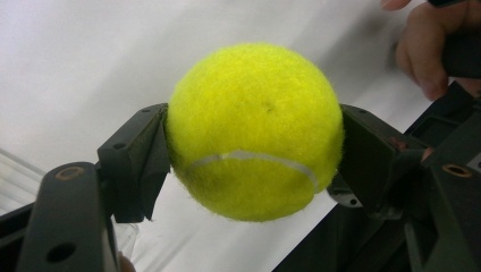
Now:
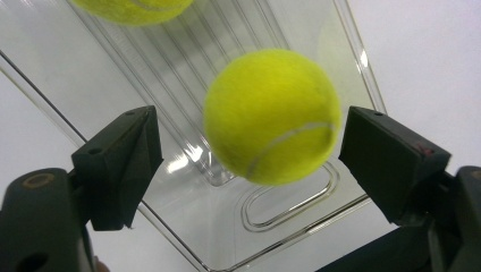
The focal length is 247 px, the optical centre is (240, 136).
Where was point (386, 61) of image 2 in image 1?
[69, 47]
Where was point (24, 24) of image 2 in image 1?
out of view
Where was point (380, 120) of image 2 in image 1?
on the gripper
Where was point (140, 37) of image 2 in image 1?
out of view
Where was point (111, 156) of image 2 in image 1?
on the gripper
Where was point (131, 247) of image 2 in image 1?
out of view
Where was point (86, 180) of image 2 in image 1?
on the gripper
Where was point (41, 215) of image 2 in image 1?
on the gripper
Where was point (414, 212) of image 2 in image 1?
on the gripper
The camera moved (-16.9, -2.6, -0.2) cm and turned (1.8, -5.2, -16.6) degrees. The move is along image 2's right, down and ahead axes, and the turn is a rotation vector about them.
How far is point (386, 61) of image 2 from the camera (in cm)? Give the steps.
In image 1: (69, 47)
Lens distortion: small
With the camera's turn undone = (69, 47) rotated by (-1.8, 5.2, 16.6) degrees = (131, 21)
Disparity in x = 131 - 386 = -255 px
Pixels from centre = 131 - 240 = -109 px
Depth = (focal length × move right - pixels from centre × move ahead) / disparity = (247 × (-16.9) - (-109) × (-0.2)) / (-255) = (-4174.3 - 21.8) / (-255) = -4196.1 / (-255) = 16.5 cm
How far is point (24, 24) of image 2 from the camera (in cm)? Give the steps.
In image 1: out of view, so can't triangulate
Depth by eye ≈ 13.2 cm
